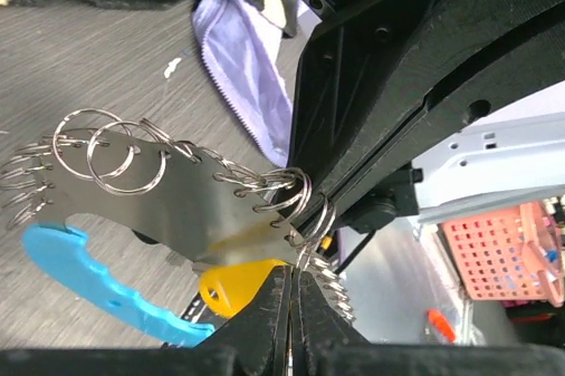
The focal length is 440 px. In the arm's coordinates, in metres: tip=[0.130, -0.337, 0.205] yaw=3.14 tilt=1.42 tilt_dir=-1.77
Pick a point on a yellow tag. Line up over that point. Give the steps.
Yellow tag: pixel (233, 287)
Where the gripper would land: (37, 339)
Gap right in the image ≈ 0.007 m
Gap up in the image ≈ 0.004 m
Image right, in the arm's axes = (cos(yaw), sin(yaw)) = (cos(3.14), sin(3.14)) = (-1.000, 0.002)
Image up, in the arm's axes = (-sin(yaw), cos(yaw)) = (-0.002, -1.000)
Move = gap right × image right + gap up × image up = 0.007 × (-1.000, 0.002) + 0.004 × (-0.002, -1.000) = (-0.007, -0.004) m
New position = tip + move = (0.130, -0.337) + (-0.007, -0.004) = (0.123, -0.341) m
Length of the move = √((-0.007)² + (-0.004)²) = 0.008 m
Lined up before moving (within 0.02 m)? 0.008 < 0.02, so yes
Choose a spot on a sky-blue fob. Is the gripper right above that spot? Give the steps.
Sky-blue fob: pixel (106, 282)
Where the gripper would land: (37, 339)
Gap right in the image ≈ -0.015 m (measured parallel to the ground, though from here the point appears right of the landing spot)
Gap up in the image ≈ 0.012 m
Image right, in the arm's axes = (cos(yaw), sin(yaw)) = (cos(3.14), sin(3.14)) = (-1.000, 0.002)
Image up, in the arm's axes = (-sin(yaw), cos(yaw)) = (-0.002, -1.000)
Move = gap right × image right + gap up × image up = -0.015 × (-1.000, 0.002) + 0.012 × (-0.002, -1.000) = (0.015, -0.012) m
New position = tip + move = (0.130, -0.337) + (0.015, -0.012) = (0.145, -0.349) m
Length of the move = √(0.015² + (-0.012)²) = 0.019 m
Lined up (within 0.02 m)? 0.019 < 0.02, so yes
